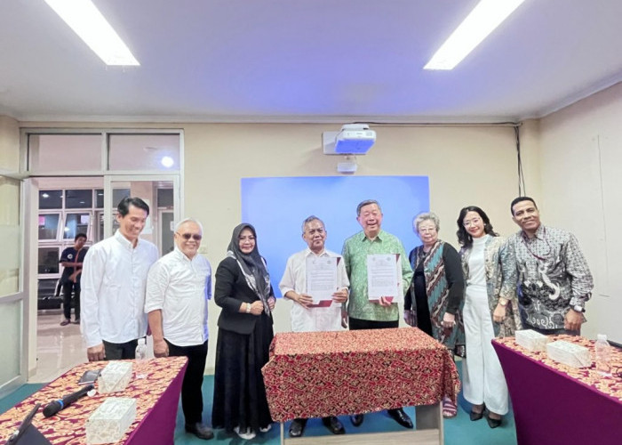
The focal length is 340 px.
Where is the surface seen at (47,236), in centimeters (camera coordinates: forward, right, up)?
(744, -584, -31)

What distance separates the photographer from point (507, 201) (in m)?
4.03

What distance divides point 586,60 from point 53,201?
30.7 feet

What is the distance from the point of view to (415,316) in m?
2.73

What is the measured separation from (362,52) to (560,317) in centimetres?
229

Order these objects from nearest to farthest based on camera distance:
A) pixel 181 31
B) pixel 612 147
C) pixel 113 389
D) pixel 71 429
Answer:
pixel 71 429
pixel 113 389
pixel 181 31
pixel 612 147

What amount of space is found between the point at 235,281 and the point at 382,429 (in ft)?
4.84

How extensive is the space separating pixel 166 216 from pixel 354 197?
2.13m

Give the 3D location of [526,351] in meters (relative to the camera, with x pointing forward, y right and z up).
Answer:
(1.80, 1.15, -0.69)

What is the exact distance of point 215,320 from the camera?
364cm

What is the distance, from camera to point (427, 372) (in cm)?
183

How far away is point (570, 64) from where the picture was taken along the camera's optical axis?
2768 mm

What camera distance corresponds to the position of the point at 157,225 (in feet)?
12.3

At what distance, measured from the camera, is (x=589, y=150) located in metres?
3.34

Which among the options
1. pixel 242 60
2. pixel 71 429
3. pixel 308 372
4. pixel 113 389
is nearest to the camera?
pixel 71 429

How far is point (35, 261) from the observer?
3.70 meters

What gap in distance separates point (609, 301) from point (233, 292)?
350cm

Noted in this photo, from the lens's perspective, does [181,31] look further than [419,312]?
No

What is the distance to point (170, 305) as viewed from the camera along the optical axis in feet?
7.28

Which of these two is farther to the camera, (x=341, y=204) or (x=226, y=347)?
(x=341, y=204)

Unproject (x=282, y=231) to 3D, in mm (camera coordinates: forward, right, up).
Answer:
(3754, -323, -104)

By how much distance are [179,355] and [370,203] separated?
1.72m

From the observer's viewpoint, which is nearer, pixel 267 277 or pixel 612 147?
pixel 267 277
